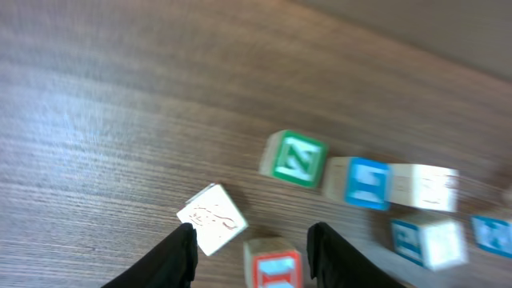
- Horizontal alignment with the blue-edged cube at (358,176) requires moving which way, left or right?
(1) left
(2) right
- 2
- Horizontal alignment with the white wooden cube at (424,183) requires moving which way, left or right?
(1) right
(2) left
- 1
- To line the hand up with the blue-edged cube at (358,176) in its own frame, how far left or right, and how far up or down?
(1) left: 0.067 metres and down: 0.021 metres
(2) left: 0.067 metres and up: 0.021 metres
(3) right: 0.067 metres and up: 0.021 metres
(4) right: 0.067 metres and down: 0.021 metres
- 4
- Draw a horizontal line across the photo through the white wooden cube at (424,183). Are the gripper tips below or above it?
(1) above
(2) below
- 2
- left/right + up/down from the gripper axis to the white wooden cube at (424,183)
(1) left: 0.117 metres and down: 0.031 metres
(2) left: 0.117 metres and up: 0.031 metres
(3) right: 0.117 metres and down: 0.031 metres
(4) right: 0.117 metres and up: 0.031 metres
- 3
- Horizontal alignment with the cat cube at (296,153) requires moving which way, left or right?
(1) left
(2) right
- 2
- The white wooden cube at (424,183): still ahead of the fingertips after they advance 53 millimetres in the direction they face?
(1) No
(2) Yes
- 2
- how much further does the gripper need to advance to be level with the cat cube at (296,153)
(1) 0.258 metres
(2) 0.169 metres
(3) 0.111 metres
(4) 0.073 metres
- 4
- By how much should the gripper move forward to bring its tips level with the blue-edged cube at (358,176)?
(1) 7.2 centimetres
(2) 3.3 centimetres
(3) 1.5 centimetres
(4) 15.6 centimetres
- 1
